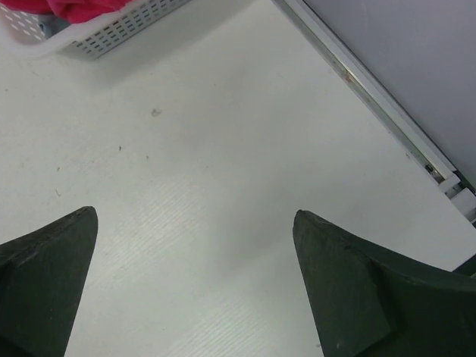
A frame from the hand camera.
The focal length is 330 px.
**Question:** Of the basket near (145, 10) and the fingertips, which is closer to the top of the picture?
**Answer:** the basket near (145, 10)

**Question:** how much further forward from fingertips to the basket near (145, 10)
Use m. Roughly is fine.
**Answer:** 0.27 metres

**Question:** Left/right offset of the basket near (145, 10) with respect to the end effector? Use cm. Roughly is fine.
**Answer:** left 5 centimetres

